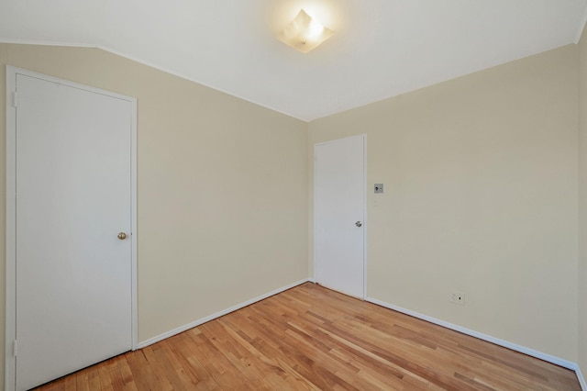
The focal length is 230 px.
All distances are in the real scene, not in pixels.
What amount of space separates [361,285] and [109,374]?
257cm

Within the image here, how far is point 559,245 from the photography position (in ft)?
5.86

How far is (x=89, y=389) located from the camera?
1.57 metres

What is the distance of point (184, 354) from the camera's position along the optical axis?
1913mm

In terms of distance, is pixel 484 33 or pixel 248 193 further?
pixel 248 193

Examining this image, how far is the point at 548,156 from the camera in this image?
1.82 meters

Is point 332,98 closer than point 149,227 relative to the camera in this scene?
No

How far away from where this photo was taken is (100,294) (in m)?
1.80

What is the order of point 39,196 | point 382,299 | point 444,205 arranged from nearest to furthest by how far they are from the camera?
point 39,196 → point 444,205 → point 382,299

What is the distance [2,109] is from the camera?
1.46 metres

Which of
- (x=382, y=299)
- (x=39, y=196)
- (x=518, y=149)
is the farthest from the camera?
(x=382, y=299)

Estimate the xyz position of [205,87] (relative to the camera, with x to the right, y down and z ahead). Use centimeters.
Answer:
(-92, -113, 240)

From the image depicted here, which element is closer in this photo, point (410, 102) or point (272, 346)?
point (272, 346)

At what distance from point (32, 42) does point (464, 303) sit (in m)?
4.04

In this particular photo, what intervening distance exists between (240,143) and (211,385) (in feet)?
7.37

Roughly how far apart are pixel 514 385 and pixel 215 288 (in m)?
2.56

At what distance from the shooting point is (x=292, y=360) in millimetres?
1847

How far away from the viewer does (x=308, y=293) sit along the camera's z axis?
10.3 feet

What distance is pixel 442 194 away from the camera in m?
2.33

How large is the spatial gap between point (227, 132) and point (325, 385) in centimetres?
247

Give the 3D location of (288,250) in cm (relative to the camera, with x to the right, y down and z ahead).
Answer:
(-7, 79, 330)

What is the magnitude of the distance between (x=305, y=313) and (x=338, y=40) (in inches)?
104

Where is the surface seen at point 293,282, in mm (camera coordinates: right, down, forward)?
(7, 1281, 3373)
